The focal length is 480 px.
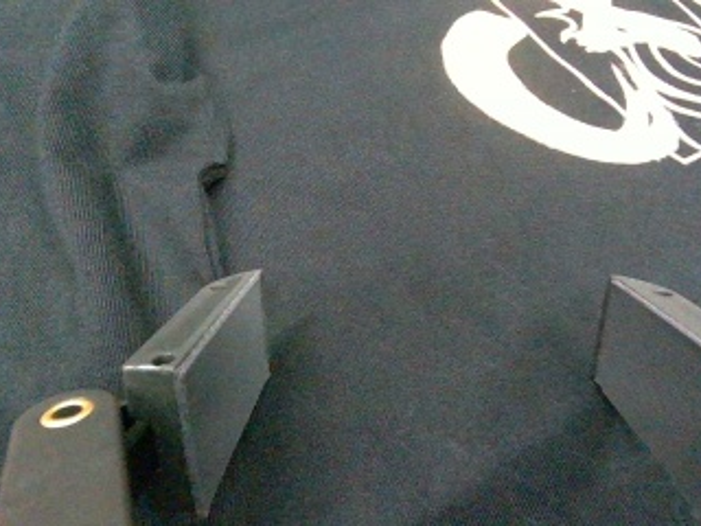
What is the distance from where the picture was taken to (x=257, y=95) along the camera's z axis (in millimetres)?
147

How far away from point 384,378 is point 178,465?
0.048m

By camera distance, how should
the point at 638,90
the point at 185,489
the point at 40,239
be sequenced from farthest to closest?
the point at 638,90 > the point at 40,239 > the point at 185,489

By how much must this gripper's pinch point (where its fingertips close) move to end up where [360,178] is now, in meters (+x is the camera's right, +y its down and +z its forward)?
(-0.015, -0.031, 0.017)

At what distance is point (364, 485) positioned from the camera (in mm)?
91

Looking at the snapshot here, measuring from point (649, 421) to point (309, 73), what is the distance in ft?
0.432

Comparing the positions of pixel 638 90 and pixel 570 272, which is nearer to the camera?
pixel 570 272

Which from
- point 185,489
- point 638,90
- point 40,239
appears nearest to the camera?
point 185,489

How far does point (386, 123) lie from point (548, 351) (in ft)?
0.258

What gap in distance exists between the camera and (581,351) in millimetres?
103

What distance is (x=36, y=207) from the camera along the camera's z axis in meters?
0.123

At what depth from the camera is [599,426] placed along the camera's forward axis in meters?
0.093

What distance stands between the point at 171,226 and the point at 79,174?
0.91 inches

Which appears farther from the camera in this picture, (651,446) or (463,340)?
(463,340)

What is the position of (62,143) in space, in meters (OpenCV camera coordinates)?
(-0.067, -0.028, 0.116)

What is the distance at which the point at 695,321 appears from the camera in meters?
0.068

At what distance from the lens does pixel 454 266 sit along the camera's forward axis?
0.378 feet

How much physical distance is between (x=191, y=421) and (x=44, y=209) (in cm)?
8.7

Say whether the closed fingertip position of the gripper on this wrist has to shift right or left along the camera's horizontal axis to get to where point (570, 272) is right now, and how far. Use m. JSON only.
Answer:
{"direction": "right", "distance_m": 0.036}

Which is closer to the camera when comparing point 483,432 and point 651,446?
point 651,446

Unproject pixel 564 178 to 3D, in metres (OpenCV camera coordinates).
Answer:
(0.059, -0.023, 0.128)

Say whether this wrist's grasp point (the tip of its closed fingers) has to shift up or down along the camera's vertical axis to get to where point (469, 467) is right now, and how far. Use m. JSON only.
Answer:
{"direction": "down", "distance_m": 0.033}

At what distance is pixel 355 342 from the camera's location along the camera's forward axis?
0.106 meters

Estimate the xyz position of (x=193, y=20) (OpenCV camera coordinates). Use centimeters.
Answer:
(-5.3, -8.3, 16.5)

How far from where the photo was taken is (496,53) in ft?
0.509

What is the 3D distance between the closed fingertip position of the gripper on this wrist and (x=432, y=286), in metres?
0.003

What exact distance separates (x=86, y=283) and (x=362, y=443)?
0.066m
